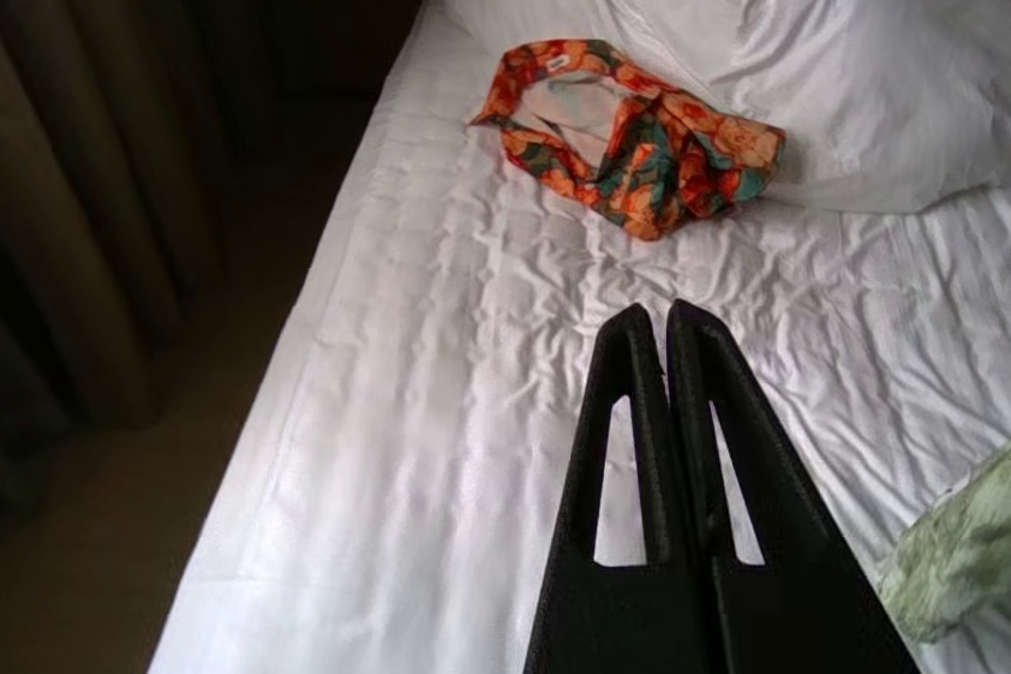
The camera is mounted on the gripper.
Q: Estimate how far from the lens the orange patterned garment is.
A: The orange patterned garment lies at roughly 40.4 inches from the camera.
Q: Is the breadth of the orange patterned garment smaller than 19 inches?
A: yes
